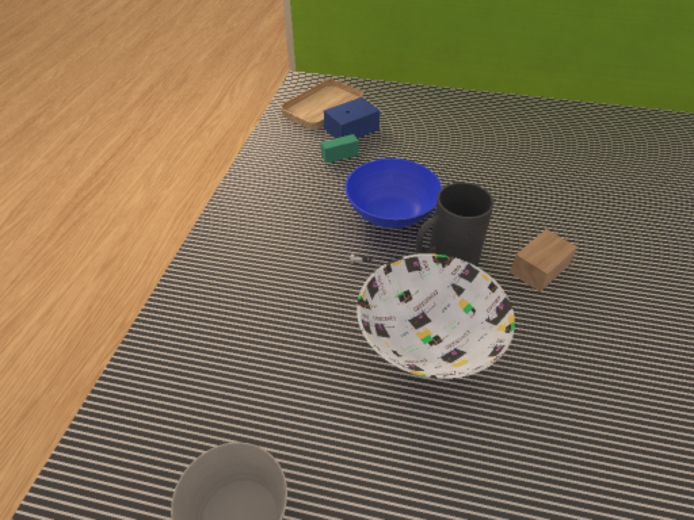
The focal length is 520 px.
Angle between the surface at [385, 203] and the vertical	89 deg
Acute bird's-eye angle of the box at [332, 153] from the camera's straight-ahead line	68 deg
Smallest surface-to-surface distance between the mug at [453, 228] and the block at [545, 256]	2 inches
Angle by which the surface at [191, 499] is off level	76 deg
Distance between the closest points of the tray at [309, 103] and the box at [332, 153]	3 inches
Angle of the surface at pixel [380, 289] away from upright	39 deg
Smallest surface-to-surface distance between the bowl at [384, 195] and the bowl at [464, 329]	3 inches
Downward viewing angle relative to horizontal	47 deg
